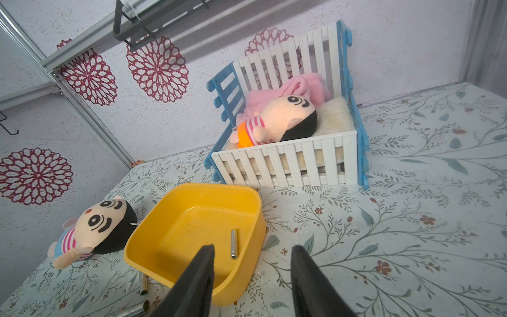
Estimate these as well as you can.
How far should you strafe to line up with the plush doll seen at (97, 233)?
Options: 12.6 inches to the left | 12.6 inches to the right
12.6 inches to the left
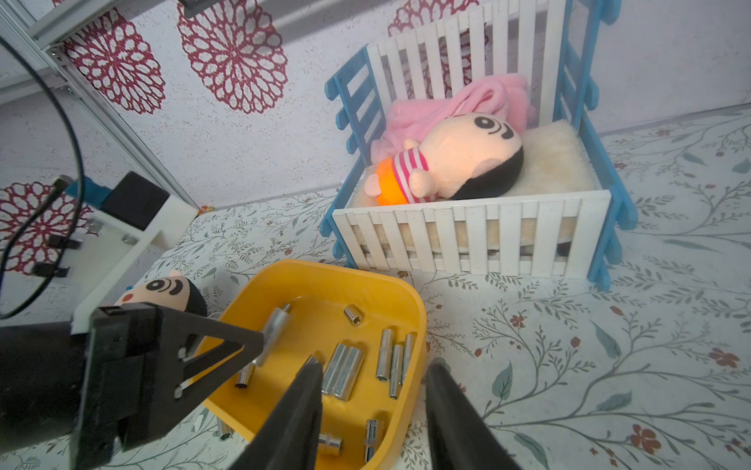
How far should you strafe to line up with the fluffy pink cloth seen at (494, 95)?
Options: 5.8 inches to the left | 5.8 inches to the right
5.8 inches to the right
